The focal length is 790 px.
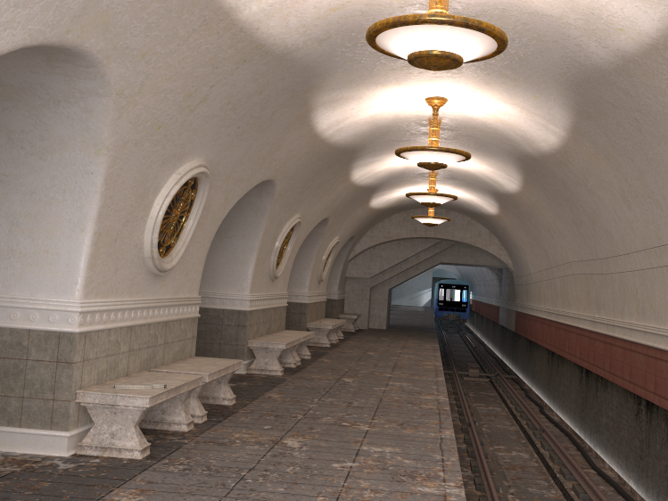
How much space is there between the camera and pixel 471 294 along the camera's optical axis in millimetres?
51513

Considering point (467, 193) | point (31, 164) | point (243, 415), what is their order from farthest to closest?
point (467, 193), point (243, 415), point (31, 164)

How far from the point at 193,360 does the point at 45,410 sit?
9.24 feet

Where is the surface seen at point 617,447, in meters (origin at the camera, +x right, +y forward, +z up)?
(4.18, 11.53, -2.91)

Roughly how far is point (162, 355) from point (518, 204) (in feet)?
32.7

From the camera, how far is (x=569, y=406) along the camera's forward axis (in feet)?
50.9

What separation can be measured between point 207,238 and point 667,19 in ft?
19.1

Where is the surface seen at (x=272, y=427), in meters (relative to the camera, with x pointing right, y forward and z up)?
(-0.62, 8.09, -1.79)

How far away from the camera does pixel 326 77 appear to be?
8.54 m

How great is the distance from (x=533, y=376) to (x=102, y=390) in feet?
52.7

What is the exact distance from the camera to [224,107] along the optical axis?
756cm

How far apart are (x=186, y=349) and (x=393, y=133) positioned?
506 centimetres

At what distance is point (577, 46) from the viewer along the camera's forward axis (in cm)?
693

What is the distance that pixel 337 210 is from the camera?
56.6ft

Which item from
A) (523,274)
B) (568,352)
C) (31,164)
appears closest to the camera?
(31,164)

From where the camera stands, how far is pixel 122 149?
6.36 m

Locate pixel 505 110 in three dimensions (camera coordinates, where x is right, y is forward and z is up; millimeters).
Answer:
(2228, 10146, 1828)

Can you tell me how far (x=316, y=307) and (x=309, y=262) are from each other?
1.91 metres

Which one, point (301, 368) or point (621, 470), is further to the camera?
point (301, 368)

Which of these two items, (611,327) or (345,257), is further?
(345,257)

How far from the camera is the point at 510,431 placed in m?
15.1

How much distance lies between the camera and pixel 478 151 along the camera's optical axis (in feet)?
44.6

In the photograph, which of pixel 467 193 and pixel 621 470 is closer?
pixel 621 470
